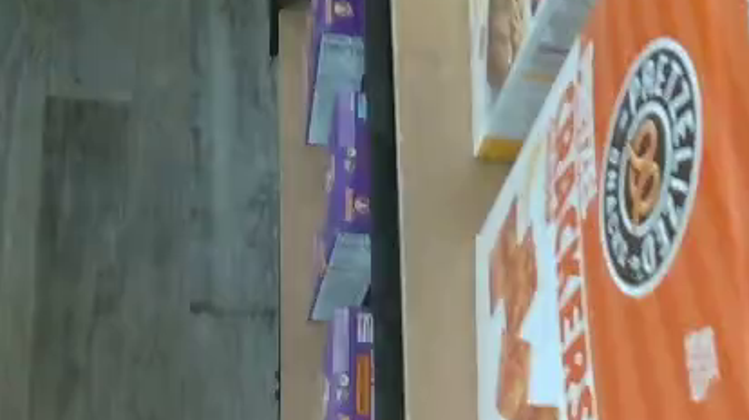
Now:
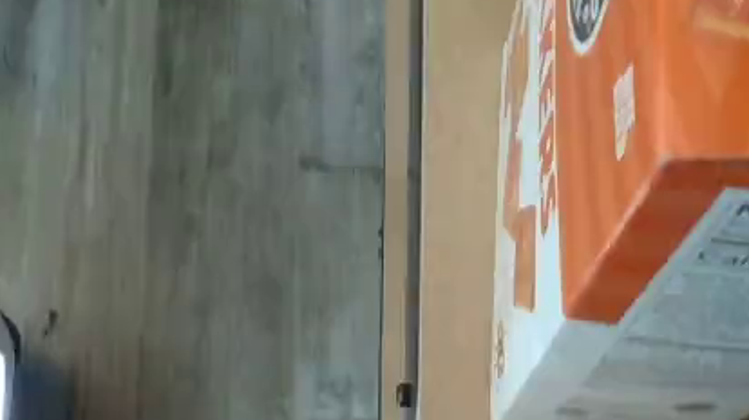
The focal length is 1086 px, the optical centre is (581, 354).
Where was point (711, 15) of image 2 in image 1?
out of view
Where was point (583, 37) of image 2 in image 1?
[632, 281]
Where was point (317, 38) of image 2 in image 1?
[207, 185]
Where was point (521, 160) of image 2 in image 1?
[531, 361]
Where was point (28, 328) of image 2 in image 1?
out of view
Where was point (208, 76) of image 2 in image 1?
[95, 223]
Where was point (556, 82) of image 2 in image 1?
[587, 306]
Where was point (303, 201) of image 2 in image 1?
[193, 346]
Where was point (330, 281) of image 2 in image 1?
out of view
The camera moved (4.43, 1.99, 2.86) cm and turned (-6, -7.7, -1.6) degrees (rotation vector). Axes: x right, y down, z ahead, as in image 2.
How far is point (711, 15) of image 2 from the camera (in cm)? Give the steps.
Match in image 1: out of view, so can't triangulate
Depth ≈ 15.8 cm
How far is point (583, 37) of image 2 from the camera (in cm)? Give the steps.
Match in image 1: (632, 281)
Lens distortion: small
Corrected for the turn = (632, 281) rotated by (6, 7.7, 1.6) degrees = (786, 167)
Disparity in x = 786 - 583 = 203 px
Pixels from centre = 786 - 581 = 205 px
Depth = (focal length · move right - pixels from centre · move ahead) / disparity = (1086 · 4.43 - 205 · 2.86) / 203 = (4810.98 - 586.3) / 203 = 4224.68 / 203 = 20.8 cm
